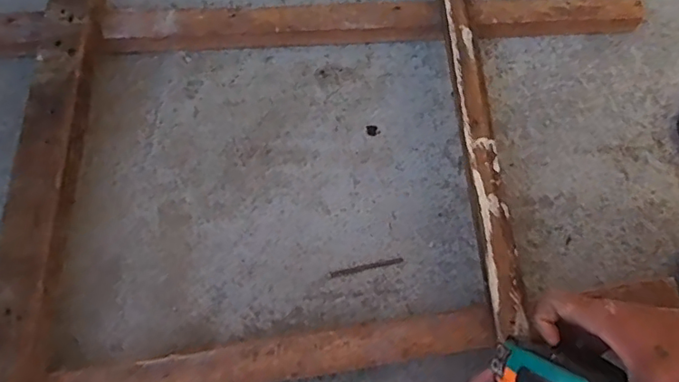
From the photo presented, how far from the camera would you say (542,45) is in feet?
2.704

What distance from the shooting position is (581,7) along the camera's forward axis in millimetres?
776

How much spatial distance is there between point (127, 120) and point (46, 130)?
123mm

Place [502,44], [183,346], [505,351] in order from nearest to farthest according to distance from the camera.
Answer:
[505,351] < [183,346] < [502,44]

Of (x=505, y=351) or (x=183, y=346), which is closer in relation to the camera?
(x=505, y=351)

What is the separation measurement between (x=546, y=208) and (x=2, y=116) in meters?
0.801

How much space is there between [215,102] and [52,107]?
0.207 metres

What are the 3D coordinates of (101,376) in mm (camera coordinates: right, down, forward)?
(-279, 219, 698)

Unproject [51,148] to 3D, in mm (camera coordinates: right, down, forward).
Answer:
(-362, -57, 736)

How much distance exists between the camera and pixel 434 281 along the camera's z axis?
735mm

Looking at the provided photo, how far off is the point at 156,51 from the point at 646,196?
0.760 metres

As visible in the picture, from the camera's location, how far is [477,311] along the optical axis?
0.658 metres

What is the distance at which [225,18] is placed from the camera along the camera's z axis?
831 mm

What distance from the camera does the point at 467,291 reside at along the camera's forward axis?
0.729m

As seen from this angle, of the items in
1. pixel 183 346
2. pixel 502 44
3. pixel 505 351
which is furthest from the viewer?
pixel 502 44

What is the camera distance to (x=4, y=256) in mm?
687

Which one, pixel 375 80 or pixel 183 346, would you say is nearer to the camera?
pixel 183 346

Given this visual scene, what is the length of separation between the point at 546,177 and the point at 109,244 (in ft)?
2.008

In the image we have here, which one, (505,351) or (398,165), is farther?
(398,165)

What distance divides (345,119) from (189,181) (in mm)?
239

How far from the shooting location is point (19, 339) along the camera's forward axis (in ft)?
2.175

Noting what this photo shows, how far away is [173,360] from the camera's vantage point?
68.5cm

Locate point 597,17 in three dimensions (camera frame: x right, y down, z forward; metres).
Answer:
(0.394, -0.264, 0.780)
